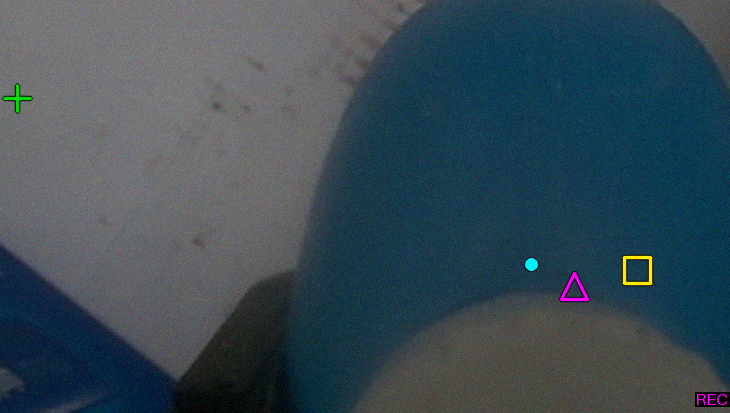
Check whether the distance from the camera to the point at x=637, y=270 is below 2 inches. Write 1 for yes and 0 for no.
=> 0
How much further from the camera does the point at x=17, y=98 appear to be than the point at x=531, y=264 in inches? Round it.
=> 14 inches
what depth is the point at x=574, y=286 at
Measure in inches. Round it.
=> 3 inches
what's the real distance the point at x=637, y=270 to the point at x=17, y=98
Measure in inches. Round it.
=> 16 inches
